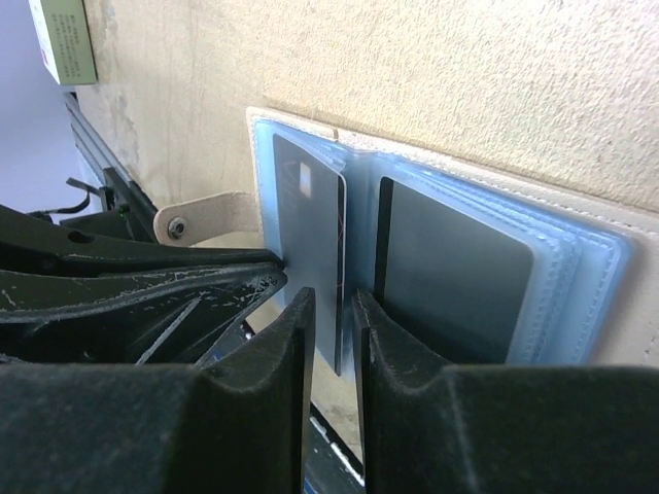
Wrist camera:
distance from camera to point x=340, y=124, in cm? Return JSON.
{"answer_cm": 13.8}
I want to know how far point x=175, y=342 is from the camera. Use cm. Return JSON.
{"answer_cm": 17.4}
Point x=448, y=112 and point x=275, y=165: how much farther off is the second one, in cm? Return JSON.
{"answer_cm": 5.8}
